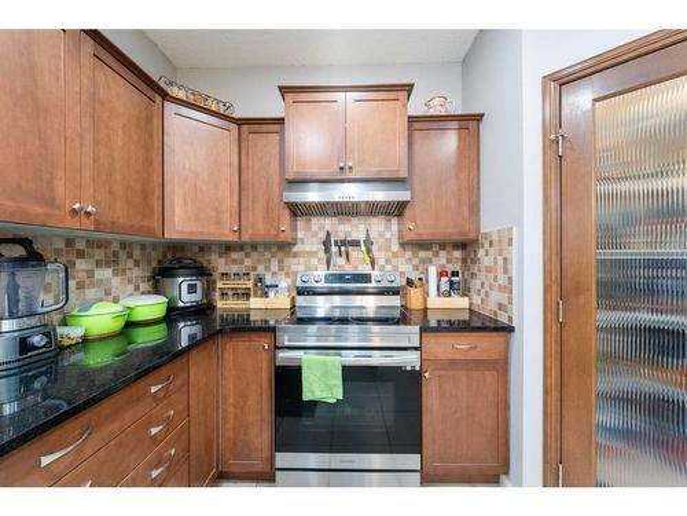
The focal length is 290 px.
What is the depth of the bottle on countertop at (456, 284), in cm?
203.1
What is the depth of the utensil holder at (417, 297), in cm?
199.0
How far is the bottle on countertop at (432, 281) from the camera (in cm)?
202.9
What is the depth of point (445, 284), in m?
2.04
